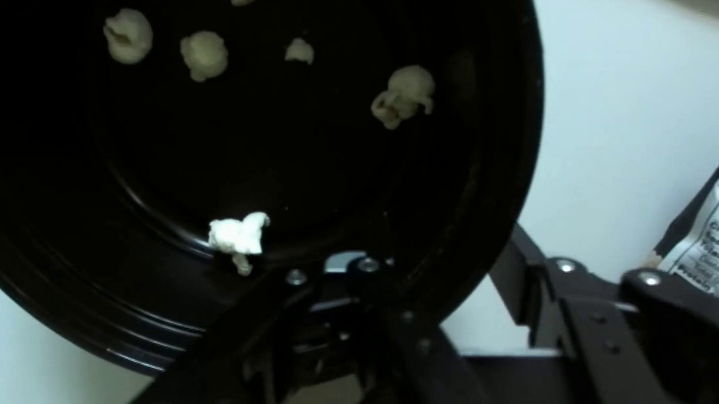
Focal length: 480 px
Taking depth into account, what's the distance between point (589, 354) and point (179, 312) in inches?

5.7 in

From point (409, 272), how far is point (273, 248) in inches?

2.5 in

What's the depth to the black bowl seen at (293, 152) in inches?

7.4 in

